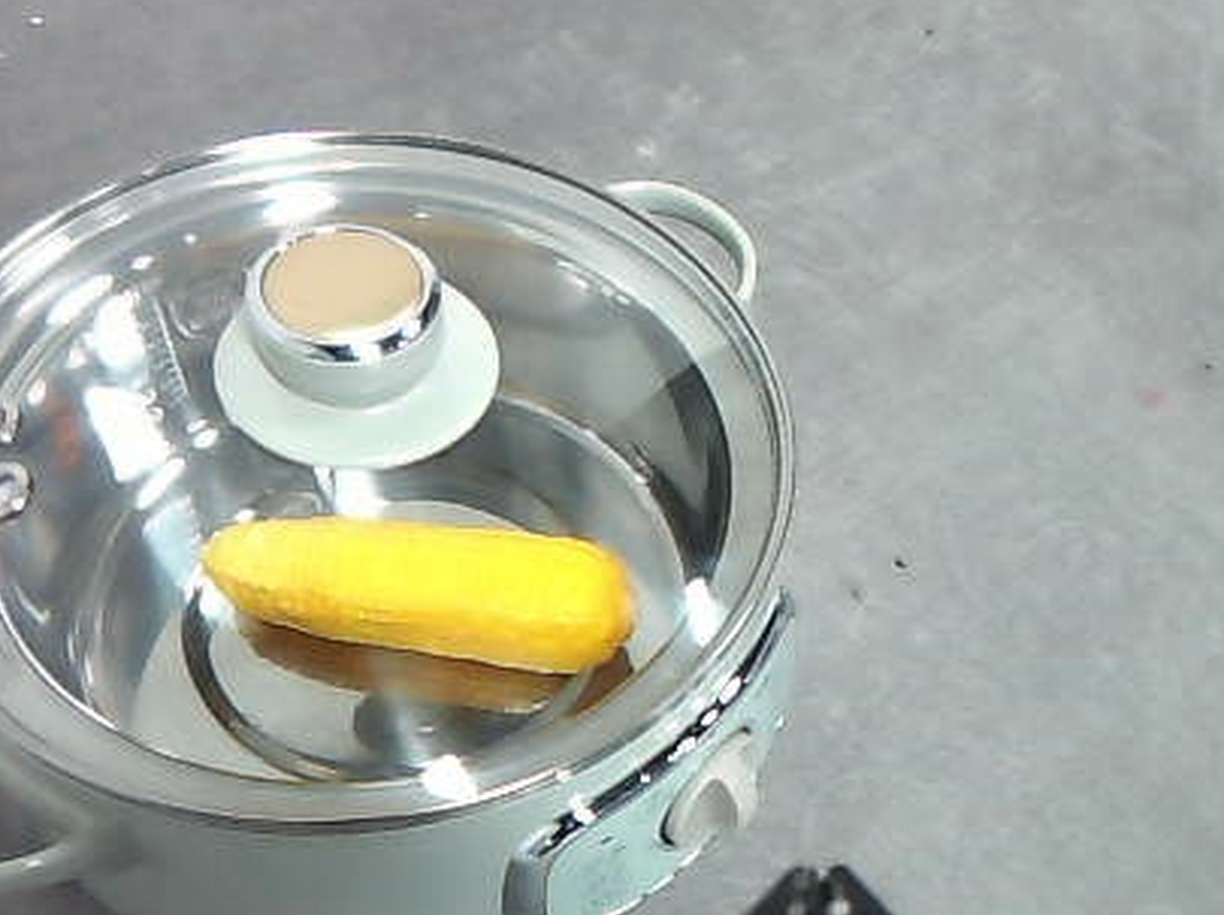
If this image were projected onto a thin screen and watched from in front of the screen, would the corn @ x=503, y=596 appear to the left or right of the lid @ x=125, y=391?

Right.

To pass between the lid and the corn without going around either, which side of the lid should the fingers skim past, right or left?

Right.

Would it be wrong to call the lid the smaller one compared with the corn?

Yes.

